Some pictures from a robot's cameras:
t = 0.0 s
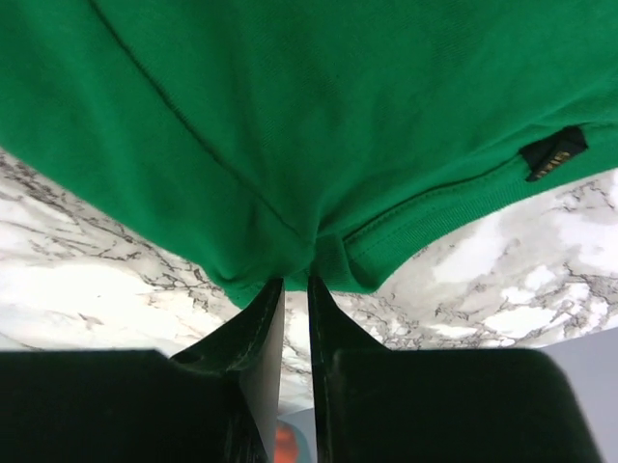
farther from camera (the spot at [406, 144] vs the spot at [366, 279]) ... the spot at [366, 279]
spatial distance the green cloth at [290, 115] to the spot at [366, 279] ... 8cm
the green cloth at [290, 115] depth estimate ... 9cm
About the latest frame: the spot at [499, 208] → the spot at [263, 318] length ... 9cm
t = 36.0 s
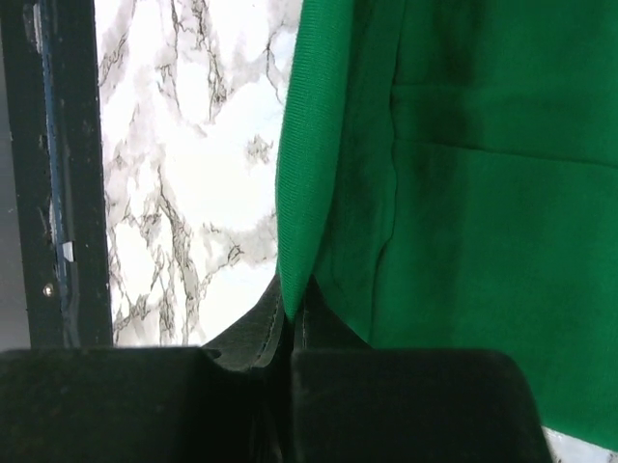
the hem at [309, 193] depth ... 10cm
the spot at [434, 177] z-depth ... 15cm
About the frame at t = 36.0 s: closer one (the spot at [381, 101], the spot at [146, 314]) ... the spot at [381, 101]
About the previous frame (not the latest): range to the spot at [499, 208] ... 13cm
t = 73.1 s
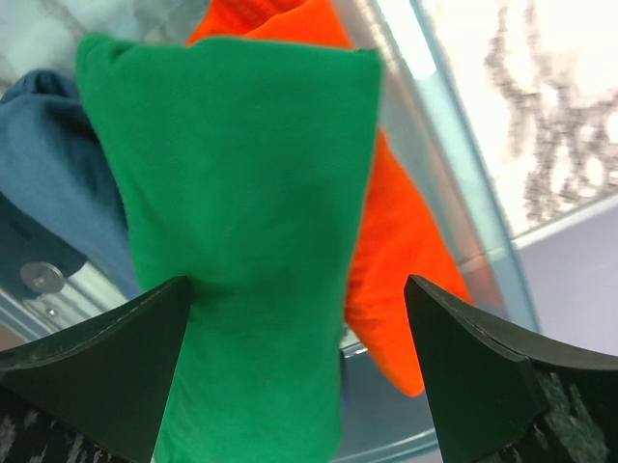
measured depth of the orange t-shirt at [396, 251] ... 20cm
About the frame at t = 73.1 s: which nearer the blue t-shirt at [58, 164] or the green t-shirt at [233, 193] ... the green t-shirt
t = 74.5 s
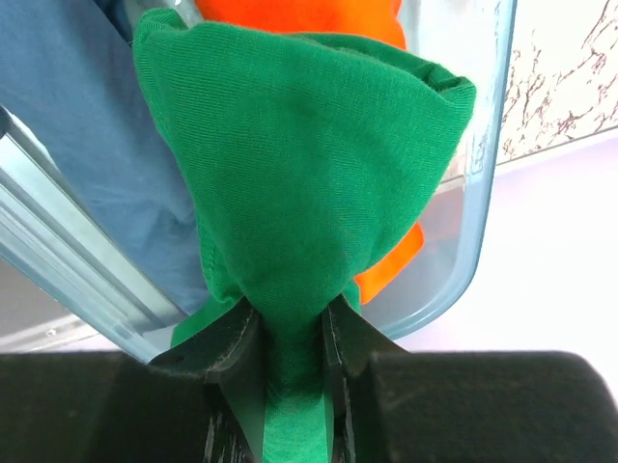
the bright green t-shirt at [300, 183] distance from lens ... 10cm
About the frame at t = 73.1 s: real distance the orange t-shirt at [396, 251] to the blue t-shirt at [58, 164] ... 16cm
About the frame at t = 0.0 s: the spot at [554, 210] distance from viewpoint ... 15cm
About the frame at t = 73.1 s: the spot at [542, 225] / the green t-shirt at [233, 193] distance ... 24cm
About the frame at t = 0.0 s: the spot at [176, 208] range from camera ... 10cm
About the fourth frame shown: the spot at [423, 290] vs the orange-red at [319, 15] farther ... the spot at [423, 290]
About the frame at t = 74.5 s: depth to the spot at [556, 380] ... 3cm
